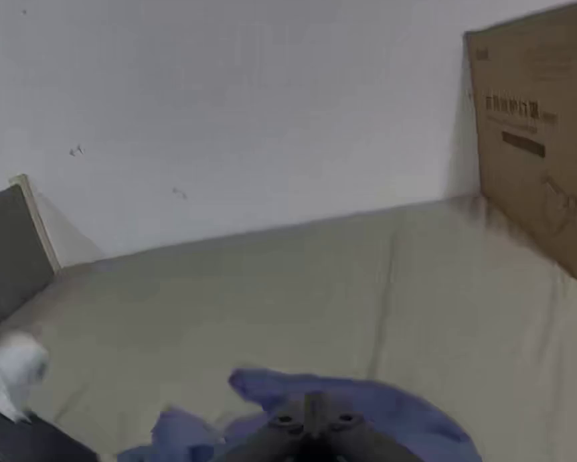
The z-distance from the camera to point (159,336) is 70 cm.
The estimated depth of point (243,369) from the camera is 56 cm.
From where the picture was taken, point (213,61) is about 101 cm away.
